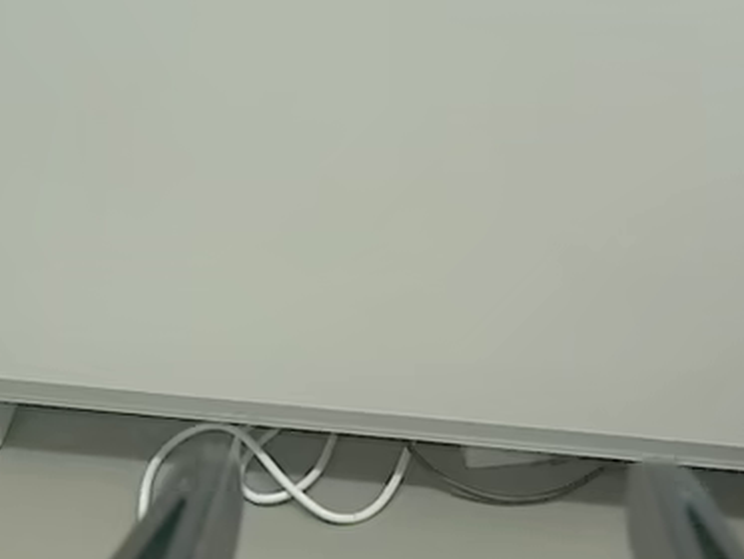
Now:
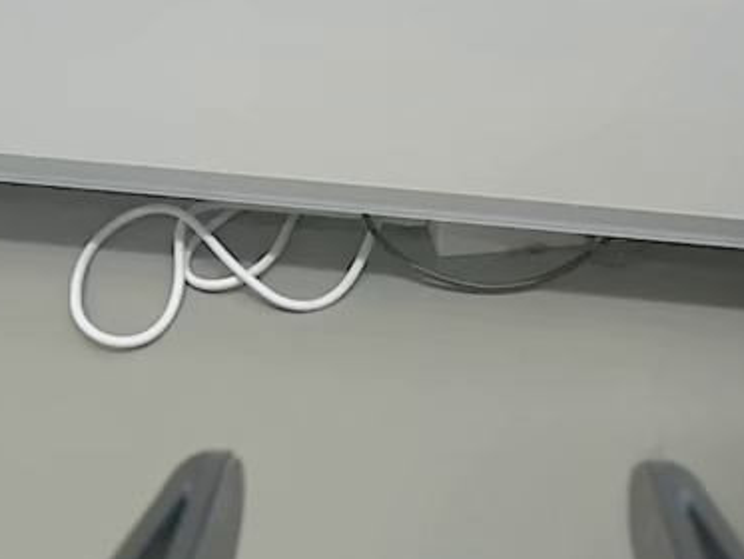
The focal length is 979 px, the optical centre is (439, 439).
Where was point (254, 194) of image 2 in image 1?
[299, 420]
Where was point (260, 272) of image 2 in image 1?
[307, 486]
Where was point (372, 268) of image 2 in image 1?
[408, 482]
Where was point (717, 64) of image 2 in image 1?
[710, 321]
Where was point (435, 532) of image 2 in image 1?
out of view
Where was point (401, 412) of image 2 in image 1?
out of view
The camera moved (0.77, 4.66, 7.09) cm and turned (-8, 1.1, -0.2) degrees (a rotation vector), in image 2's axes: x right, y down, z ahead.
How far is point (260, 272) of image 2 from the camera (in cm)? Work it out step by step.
Same point in image 1: (307, 486)
Lens distortion: small
Without the rotation = (307, 486) rotated by (8, -1.1, 0.2) degrees = (287, 348)
Disparity in y = 348 − 272 = 76 px
Pixels from centre = 348 − 439 = -91 px
Depth = (focal length × move down − pixels from centre × move ahead) ÷ disparity = (979 × 4.66 − (-91) × 7.09) ÷ 76 = (4562.14 − (-645.19)) ÷ 76 = 5207.33 ÷ 76 = 68.5 cm
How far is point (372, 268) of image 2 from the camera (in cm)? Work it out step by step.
Same point in image 1: (408, 482)
Lens distortion: small
Without the rotation = (408, 482) rotated by (8, -1.1, 0.2) degrees = (389, 345)
Disparity in y = 345 − 268 = 77 px
Pixels from centre = 345 − 439 = -94 px
Depth = (focal length × move down − pixels from centre × move ahead) ÷ disparity = (979 × 4.66 − (-94) × 7.09) ÷ 77 = (4562.14 − (-666.46)) ÷ 77 = 5228.6 ÷ 77 = 67.9 cm
